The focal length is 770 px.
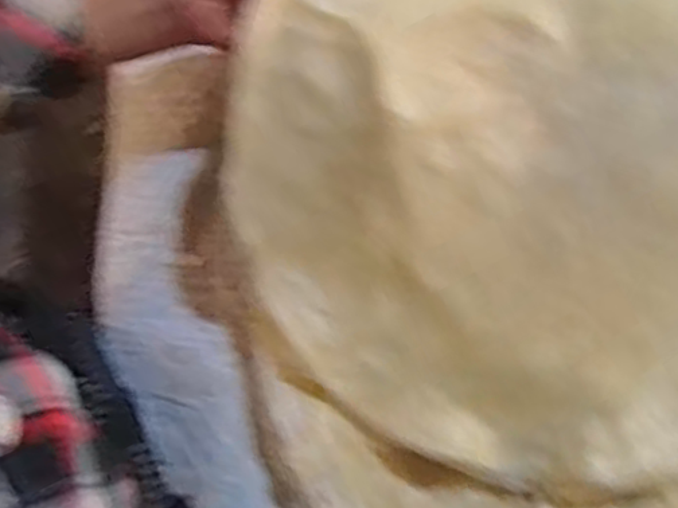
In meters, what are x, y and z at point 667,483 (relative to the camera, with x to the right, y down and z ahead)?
(0.178, 0.125, 0.394)

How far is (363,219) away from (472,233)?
0.061 m

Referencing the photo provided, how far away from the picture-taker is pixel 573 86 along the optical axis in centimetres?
43.9

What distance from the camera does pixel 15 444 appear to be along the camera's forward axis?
270 millimetres

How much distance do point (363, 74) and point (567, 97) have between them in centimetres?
12.1

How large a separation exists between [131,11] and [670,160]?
0.306m

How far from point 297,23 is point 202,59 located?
143 mm

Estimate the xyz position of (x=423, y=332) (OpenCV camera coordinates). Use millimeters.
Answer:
(49, 44, 435)

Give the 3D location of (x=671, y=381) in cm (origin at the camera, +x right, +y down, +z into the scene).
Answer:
(18.4, 7.1, 40.1)

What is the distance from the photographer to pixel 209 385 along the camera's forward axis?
495mm

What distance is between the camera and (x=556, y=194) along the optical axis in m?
0.433

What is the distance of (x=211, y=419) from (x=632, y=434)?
248mm

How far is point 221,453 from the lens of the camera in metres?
0.489

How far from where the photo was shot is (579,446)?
40.9 cm

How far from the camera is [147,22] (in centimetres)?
43.8

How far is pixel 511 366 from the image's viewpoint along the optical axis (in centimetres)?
42.7

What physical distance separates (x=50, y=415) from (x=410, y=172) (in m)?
0.216

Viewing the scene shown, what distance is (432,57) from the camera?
424mm
